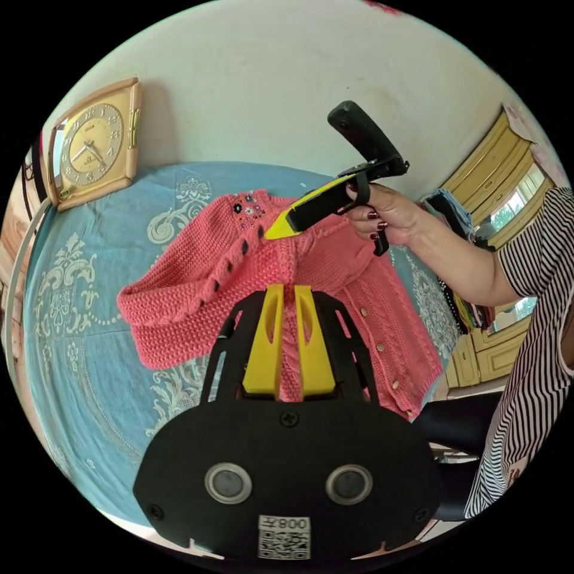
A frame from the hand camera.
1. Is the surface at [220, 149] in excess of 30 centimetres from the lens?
yep
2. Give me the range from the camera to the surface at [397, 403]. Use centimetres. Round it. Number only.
33
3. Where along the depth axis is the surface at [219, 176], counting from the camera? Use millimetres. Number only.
483
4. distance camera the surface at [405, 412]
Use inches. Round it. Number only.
12
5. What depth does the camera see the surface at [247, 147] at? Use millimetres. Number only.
526
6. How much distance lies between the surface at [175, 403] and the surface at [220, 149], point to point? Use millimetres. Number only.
812
